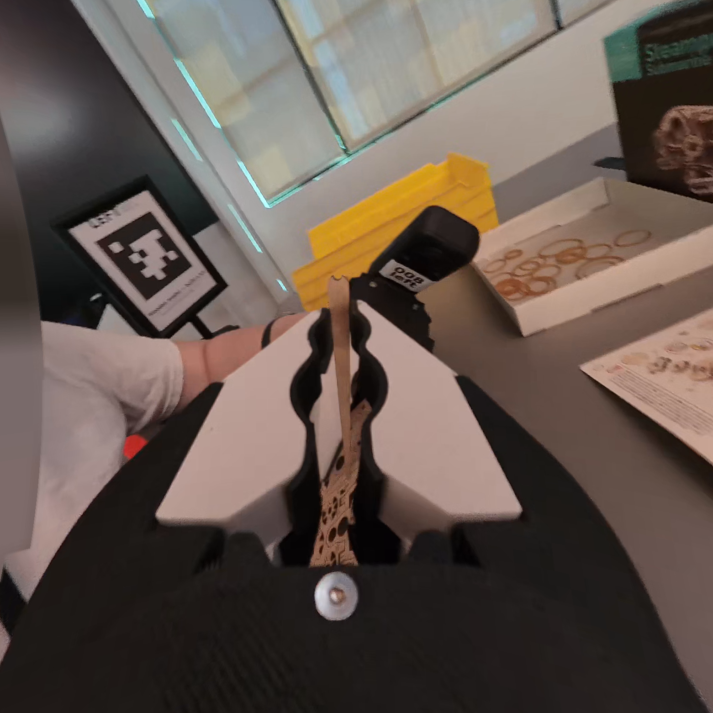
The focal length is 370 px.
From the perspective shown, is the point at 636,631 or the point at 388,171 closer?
the point at 636,631

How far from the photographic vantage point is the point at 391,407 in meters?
0.087

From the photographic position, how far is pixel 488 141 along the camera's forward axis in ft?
8.376

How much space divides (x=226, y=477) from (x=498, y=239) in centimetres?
47.8

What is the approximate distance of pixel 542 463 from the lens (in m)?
0.076

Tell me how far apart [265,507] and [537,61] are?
3206mm

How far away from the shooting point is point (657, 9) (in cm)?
30.2

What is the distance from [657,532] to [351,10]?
119.57 inches

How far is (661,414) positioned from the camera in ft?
0.716

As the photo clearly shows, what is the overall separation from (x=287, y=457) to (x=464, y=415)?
0.041 m

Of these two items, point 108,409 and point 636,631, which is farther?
point 108,409

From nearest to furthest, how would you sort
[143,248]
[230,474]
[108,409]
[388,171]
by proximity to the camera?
[230,474]
[108,409]
[143,248]
[388,171]

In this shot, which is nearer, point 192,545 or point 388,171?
point 192,545

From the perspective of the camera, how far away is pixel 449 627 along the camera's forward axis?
0.049 m

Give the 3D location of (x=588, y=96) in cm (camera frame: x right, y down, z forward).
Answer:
(154.4, -175.3, 246.0)

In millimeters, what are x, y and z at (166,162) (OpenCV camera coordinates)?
(-661, -672, 1214)

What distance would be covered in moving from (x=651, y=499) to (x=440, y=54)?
3.013 metres

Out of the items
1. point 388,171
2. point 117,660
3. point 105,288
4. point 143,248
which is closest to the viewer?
point 117,660

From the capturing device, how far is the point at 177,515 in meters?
0.064

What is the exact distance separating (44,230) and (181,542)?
165.5cm

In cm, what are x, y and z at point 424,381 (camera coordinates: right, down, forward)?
(1.7, 0.6, 9.6)

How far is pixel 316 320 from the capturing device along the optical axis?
4.80 inches

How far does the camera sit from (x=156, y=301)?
2.679 feet
